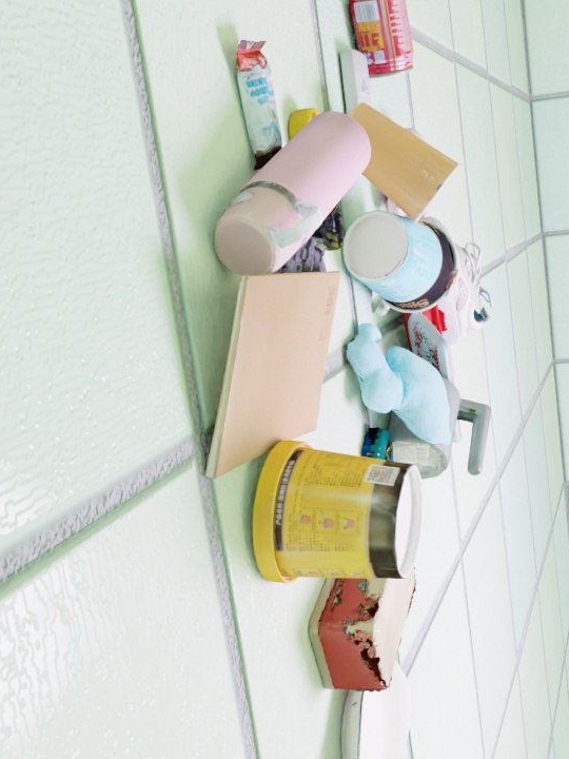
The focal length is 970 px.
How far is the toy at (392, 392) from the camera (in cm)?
108.4
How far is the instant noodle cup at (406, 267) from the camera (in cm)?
107.9
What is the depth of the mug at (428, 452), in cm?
116.7
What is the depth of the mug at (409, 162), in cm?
102.9
